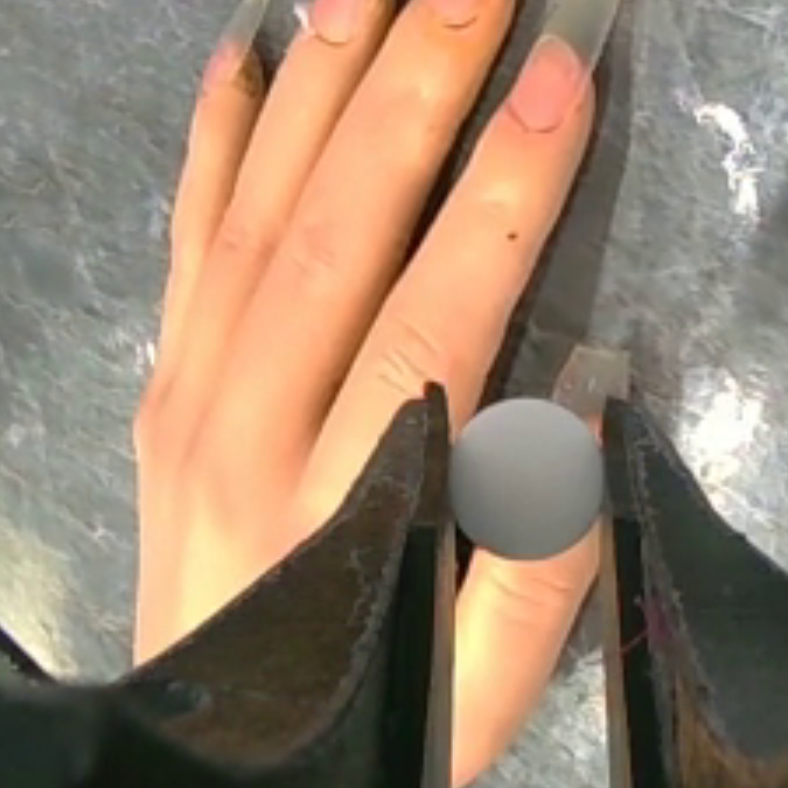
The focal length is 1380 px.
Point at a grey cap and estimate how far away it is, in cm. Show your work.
Location: (527, 457)
Edge pixels: (525, 401), (525, 558)
Apparent size = 558 − 401 = 157 px
Physical size ≈ 1.5 cm
Depth = focal length × physical size / apparent size = 1380 × 1.5 / 157 = 13.2 cm
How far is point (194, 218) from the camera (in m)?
0.22
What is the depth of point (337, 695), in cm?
7.5
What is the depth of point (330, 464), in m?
0.20
